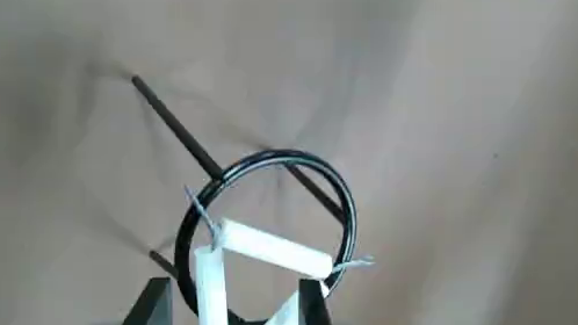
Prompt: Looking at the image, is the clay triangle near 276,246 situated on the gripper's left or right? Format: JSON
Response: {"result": "right"}

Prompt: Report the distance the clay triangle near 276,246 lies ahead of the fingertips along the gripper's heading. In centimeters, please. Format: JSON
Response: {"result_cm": 1.5}

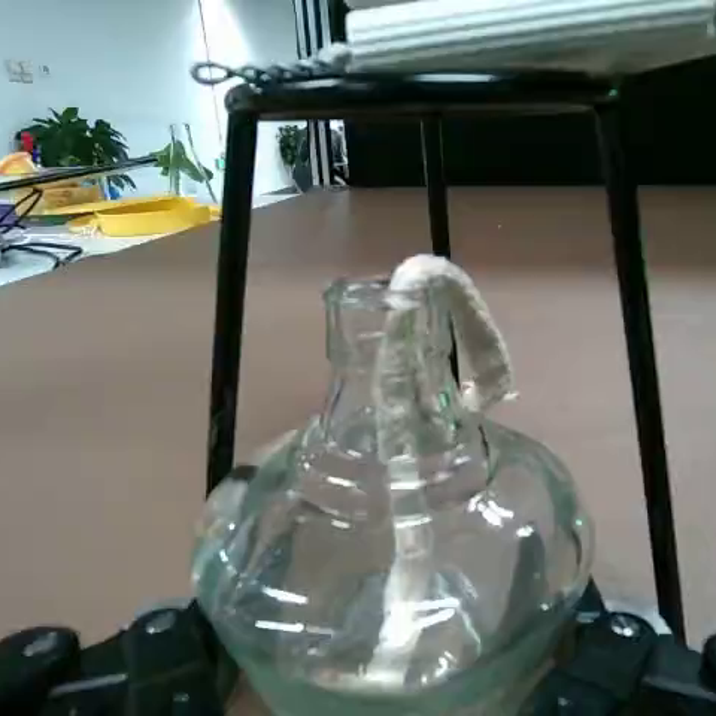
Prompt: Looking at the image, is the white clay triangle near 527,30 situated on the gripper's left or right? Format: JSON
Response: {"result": "right"}

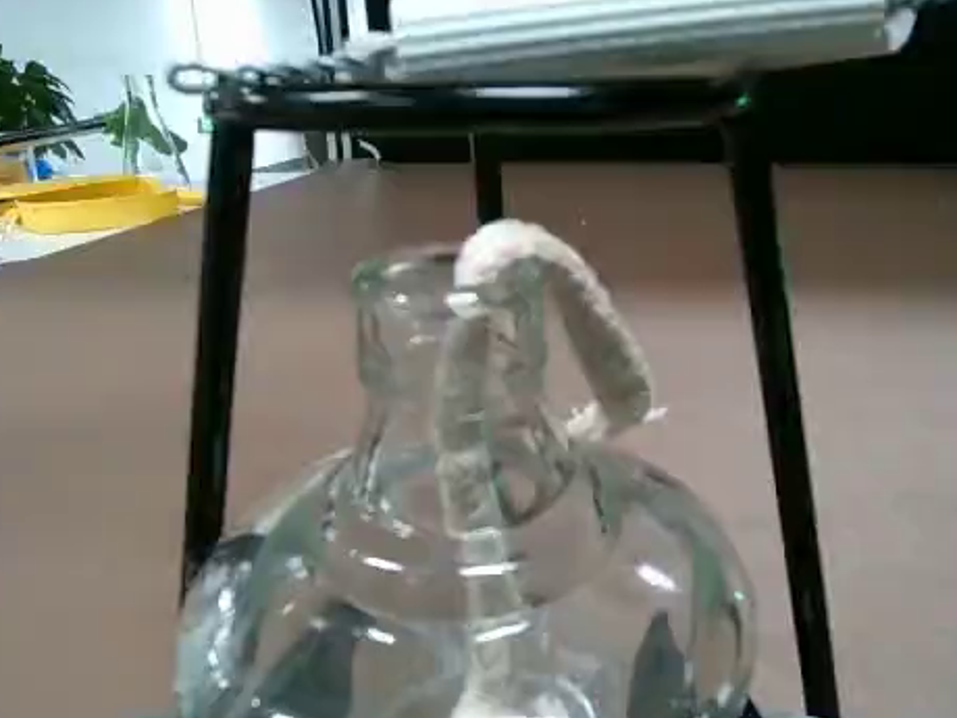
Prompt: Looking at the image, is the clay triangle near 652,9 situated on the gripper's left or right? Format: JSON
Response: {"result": "right"}

